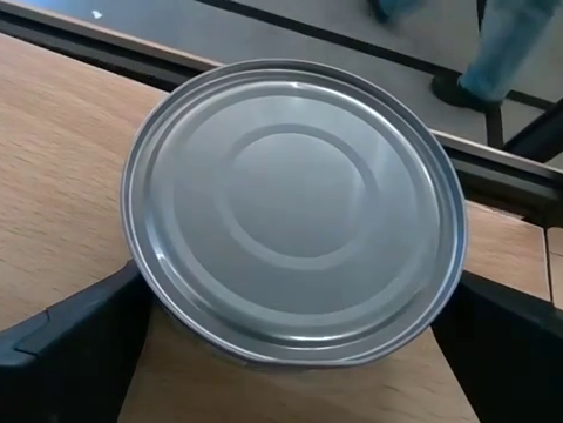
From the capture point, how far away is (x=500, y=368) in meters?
0.080

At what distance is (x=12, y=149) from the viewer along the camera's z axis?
11.1cm

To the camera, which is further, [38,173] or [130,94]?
[130,94]

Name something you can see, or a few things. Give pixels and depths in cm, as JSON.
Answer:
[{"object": "silver-topped tin", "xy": [293, 212], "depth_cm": 9.4}]

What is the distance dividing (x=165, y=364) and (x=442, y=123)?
1.716 meters

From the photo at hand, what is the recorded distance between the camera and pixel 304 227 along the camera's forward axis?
0.305 feet

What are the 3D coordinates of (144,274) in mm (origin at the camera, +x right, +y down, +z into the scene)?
(-30, 14, 80)

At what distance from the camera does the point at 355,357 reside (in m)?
0.082

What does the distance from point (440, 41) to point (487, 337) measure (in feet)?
6.841

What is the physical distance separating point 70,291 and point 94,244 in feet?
0.047

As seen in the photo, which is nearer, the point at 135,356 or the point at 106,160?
the point at 135,356

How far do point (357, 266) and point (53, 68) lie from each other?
12.1cm

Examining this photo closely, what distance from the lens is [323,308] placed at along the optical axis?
3.41 inches

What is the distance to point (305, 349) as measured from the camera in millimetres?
83

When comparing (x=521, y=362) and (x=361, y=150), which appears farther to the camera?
(x=361, y=150)

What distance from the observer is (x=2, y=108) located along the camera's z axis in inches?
4.56

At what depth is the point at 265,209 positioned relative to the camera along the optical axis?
93 millimetres

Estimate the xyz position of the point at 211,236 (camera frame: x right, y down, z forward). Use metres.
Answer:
(-0.017, 0.006, 0.089)
